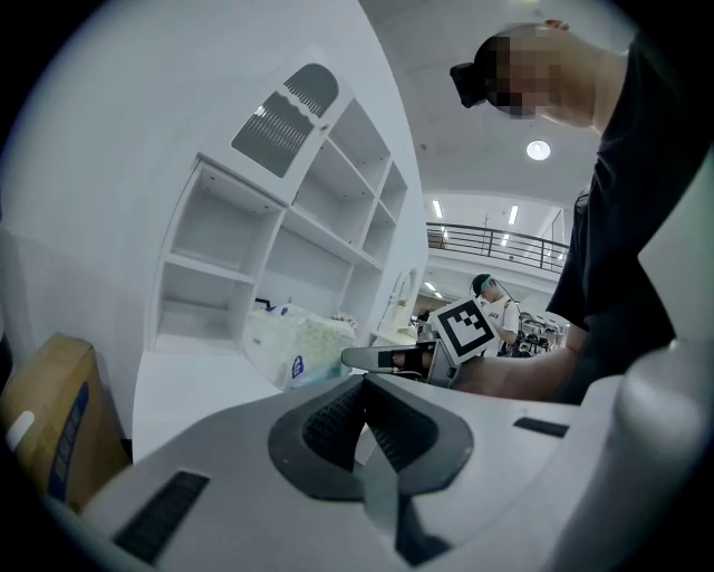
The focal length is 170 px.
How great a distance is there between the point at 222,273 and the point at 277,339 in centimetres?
37.5

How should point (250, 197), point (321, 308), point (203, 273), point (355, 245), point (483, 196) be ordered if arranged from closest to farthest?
point (250, 197), point (203, 273), point (355, 245), point (321, 308), point (483, 196)

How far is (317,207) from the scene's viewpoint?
83.7 centimetres

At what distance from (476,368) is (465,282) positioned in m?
5.337

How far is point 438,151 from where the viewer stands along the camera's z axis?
3741mm

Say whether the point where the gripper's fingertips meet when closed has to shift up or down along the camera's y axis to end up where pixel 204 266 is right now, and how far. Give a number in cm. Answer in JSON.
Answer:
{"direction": "up", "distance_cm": 10.9}

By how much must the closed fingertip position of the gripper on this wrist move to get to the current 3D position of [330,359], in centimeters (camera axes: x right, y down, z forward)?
(-4.5, 4.1, 10.1)

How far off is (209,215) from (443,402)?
2.562 ft

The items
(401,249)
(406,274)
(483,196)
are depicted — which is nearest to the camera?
(401,249)

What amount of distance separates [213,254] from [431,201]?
582.9 centimetres

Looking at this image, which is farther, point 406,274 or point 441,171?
point 441,171

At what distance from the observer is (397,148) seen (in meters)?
1.241

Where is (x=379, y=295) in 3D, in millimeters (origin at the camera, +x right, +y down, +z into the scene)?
(140, 52, 1126)

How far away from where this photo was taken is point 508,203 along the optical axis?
143.07 inches

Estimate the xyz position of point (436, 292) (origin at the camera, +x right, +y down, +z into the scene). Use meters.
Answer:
(2.705, 0.153, 5.562)

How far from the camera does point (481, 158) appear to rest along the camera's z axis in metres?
3.281

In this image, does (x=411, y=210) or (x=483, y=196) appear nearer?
(x=411, y=210)

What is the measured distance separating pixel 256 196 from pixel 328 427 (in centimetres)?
56.0

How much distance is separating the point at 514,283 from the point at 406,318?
11.048ft

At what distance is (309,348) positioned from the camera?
18.1 cm

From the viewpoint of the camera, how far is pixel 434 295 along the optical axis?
5.657m

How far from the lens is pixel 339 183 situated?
0.790 m

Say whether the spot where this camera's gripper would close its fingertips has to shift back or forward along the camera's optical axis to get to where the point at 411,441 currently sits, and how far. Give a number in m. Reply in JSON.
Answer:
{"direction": "back", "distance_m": 0.049}

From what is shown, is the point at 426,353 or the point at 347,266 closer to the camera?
the point at 426,353

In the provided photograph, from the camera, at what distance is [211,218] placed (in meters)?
0.477

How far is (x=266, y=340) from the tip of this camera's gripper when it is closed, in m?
0.126

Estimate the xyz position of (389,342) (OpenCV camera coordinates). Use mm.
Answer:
(296, 527, 1563)
